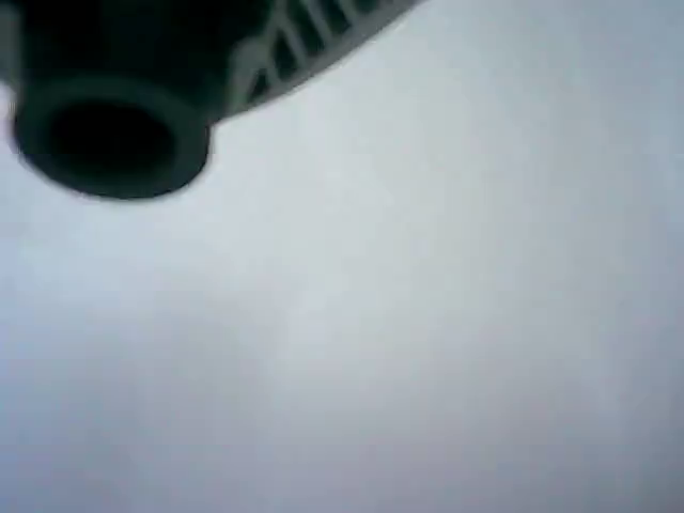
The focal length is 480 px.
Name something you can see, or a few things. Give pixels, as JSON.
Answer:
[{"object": "sleeve", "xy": [107, 140]}]

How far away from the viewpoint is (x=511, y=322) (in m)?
0.194

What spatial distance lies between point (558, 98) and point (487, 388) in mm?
119

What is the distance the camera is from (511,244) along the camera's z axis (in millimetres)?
181

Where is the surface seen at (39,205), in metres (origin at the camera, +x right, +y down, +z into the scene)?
(-0.112, -0.016, 0.184)

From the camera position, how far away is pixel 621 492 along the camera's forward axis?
0.227 metres

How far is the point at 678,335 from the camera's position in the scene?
0.193 metres

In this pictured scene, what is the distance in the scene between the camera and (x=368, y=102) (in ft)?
0.536

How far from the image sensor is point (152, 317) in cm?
20.1

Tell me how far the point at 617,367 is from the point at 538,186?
0.287ft

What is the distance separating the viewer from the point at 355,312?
0.642ft

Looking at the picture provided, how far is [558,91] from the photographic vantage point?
0.522 feet

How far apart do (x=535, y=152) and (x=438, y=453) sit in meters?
0.140

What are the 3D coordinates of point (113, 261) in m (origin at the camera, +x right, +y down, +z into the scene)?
(-0.087, 0.005, 0.191)

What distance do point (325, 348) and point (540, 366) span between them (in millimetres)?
89
